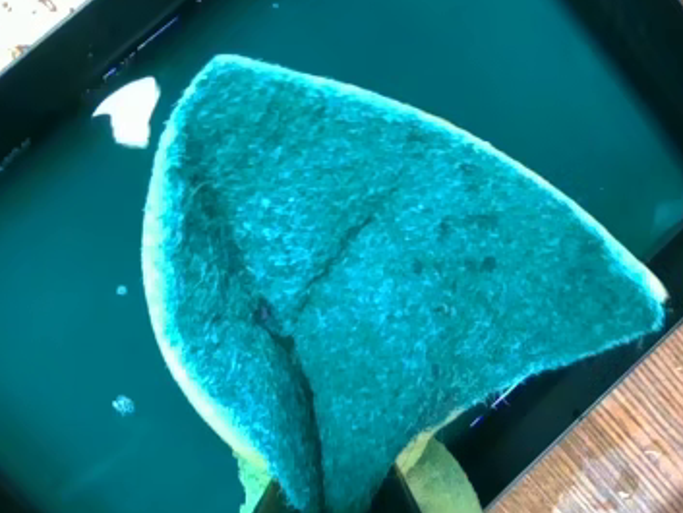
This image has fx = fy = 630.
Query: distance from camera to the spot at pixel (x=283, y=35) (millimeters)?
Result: That's 216 mm.
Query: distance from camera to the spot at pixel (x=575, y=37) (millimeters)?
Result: That's 228 mm.
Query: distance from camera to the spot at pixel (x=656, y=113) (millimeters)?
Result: That's 228 mm.
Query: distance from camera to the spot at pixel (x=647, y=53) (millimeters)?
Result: That's 215 mm.
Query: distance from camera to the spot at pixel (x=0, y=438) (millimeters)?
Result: That's 204 mm.
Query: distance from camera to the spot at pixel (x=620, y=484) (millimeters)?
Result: That's 236 mm.
